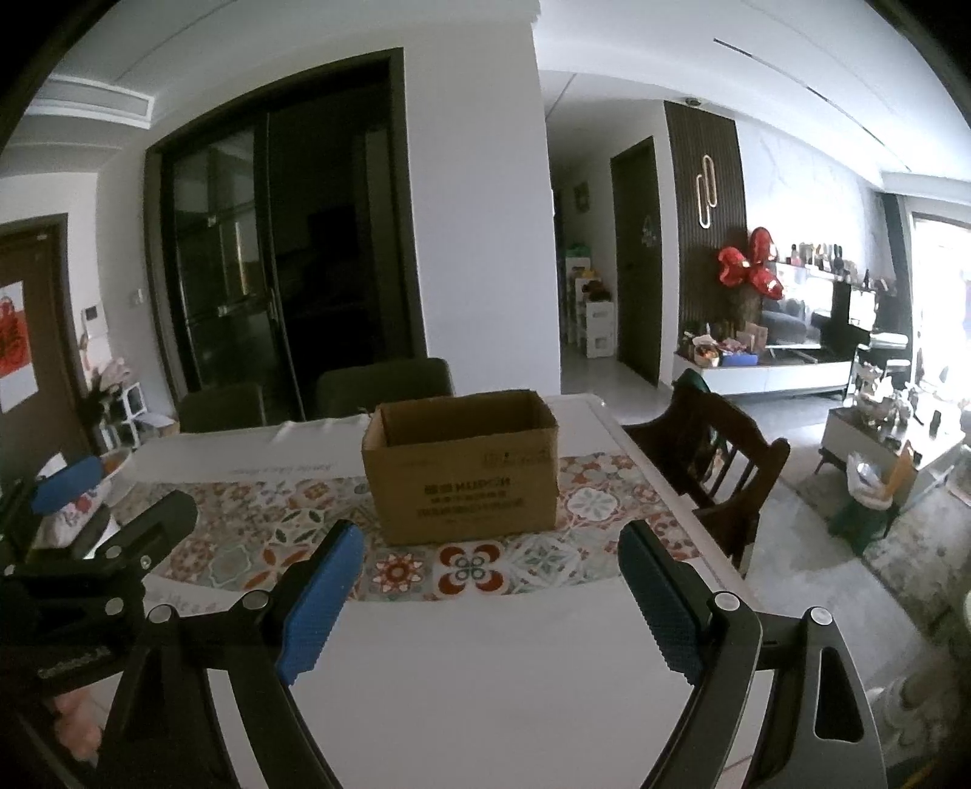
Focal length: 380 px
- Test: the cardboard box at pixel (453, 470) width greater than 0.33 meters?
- no
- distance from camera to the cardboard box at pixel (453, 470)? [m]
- 0.429 meters
